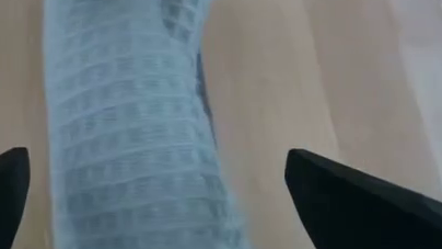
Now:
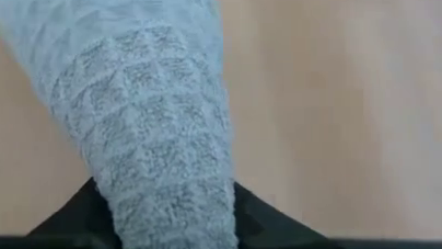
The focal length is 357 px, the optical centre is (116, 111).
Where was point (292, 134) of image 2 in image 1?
hidden
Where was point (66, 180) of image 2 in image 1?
hidden
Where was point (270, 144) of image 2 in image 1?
hidden
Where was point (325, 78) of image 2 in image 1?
[370, 118]
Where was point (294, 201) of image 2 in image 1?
hidden
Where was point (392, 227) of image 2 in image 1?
out of view
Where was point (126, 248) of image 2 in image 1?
moved
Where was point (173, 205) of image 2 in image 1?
moved
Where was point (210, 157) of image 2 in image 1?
moved
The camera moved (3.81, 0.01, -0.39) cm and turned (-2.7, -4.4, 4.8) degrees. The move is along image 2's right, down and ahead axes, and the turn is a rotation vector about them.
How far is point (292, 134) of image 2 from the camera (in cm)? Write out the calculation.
Match in image 1: hidden, so can't triangulate
Depth by eye ≈ 15.7 cm
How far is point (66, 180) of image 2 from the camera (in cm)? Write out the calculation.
Match in image 1: hidden, so can't triangulate
Depth by eye ≈ 14.8 cm
